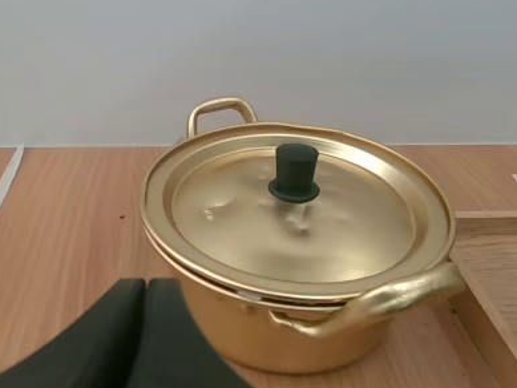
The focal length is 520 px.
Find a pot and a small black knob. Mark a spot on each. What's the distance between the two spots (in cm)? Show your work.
Pot: at (302, 234), depth ≈ 25.7 cm
Small black knob: at (293, 186), depth ≈ 27.6 cm
Gap in the image plane ≈ 2.3 cm
Depth gap = 27.6 - 25.7 = 1.9 cm
Total distance = √(gap in the image plane² + depth gap²) = √(2.3² + 1.9²) = 3.0 cm
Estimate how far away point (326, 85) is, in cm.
47.1
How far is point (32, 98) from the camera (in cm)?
46.9
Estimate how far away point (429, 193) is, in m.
0.293
